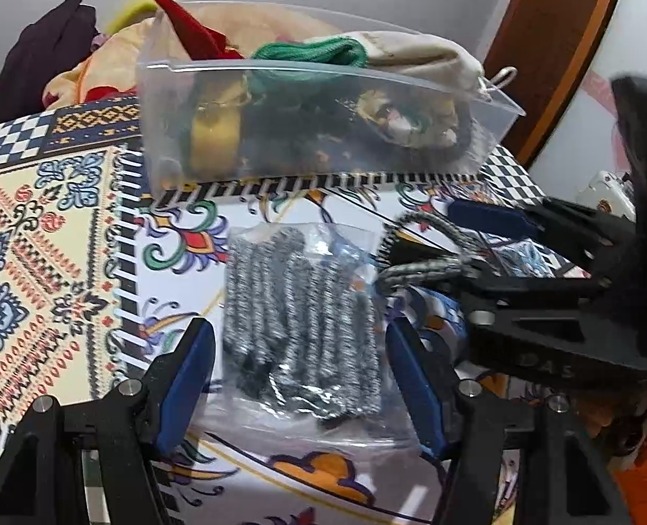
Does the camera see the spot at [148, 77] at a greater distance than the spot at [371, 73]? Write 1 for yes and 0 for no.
0

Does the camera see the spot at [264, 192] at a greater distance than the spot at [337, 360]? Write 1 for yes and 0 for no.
1

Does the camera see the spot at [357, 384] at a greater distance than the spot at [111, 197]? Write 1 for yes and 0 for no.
0

